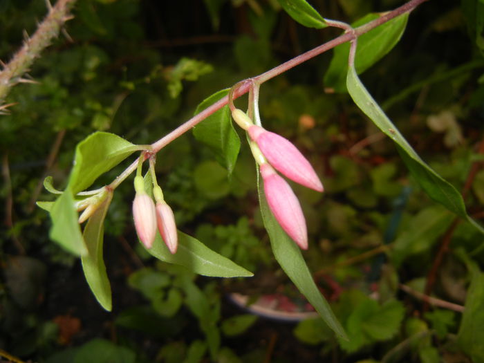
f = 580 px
Q: At what distance from the camera does the spot at pixel column 142, row 229 appear?
A: The range from the camera to the spot at pixel column 142, row 229 is 0.110 m.
Q: For this image, is the green leaf at pixel column 296, row 265 less than 0.2 m away from the camera? Yes or no?
A: Yes
Q: Checking: how far is the drooping leaf at pixel column 408, row 153 from my camera right now?
A: From the viewpoint of this photo, the drooping leaf at pixel column 408, row 153 is 0.111 m away.
Q: If I'm looking through this camera, how far away is the spot at pixel column 184, row 254?
A: Along the camera's viewing axis, the spot at pixel column 184, row 254 is 0.125 m out.
Q: From the green leaf at pixel column 296, row 265, how far is the drooping leaf at pixel column 408, row 153?
A: The distance separating the green leaf at pixel column 296, row 265 and the drooping leaf at pixel column 408, row 153 is roughly 0.032 m.
